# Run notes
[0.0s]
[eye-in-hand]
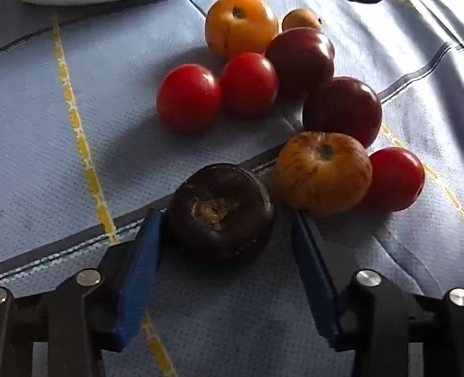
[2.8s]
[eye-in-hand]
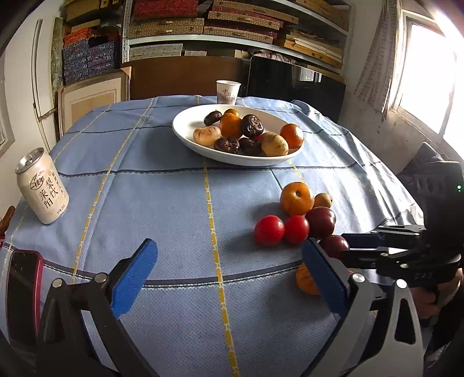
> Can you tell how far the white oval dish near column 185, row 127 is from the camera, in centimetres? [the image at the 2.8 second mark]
33.1 cm, roughly.
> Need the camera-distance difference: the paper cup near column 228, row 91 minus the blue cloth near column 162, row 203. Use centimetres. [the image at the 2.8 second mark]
By about 24.3 cm.
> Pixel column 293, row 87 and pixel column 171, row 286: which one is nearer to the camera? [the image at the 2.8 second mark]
pixel column 171, row 286
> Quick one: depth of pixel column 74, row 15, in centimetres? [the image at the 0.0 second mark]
It's about 20.0 cm away.
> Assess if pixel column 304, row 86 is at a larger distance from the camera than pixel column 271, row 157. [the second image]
Yep
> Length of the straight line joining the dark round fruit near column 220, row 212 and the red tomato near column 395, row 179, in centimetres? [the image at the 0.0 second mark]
Estimated: 7.5 cm.
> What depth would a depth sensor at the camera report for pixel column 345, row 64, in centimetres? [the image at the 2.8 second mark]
Around 114.1 cm.
